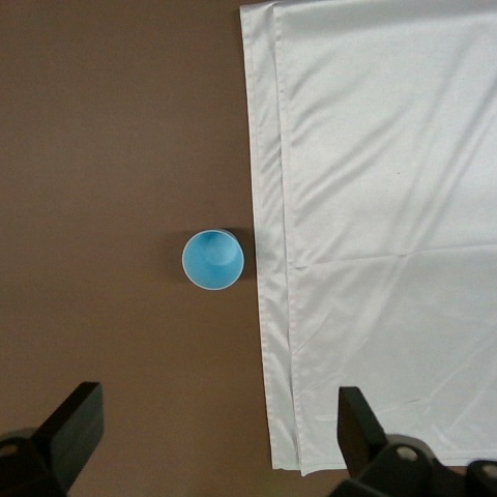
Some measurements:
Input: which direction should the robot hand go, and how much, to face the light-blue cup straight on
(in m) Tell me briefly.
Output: 0.039m left and 0.016m up.
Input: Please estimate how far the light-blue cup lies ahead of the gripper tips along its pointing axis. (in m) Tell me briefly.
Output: Approx. 0.421m.
